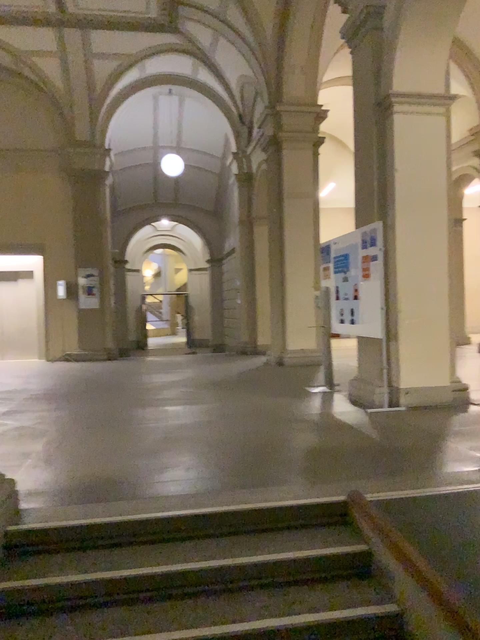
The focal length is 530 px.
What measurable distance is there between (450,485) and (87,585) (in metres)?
2.06

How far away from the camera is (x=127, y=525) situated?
2773 millimetres

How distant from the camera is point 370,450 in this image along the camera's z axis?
3.91 meters

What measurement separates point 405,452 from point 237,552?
1.69 meters

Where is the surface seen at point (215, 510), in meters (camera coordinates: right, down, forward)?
(-0.13, 1.05, 2.84)

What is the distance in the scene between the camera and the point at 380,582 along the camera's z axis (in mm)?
2521

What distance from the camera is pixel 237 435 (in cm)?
445

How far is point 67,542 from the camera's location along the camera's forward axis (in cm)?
268

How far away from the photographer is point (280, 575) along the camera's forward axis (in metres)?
2.60

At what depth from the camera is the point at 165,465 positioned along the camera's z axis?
3650 millimetres

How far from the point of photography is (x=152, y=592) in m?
2.46

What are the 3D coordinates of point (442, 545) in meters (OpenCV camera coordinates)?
(0.95, 1.08, 2.47)

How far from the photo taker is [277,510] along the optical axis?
9.55 ft

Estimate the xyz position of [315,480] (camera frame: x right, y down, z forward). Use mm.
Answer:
(471, 1034, 3289)
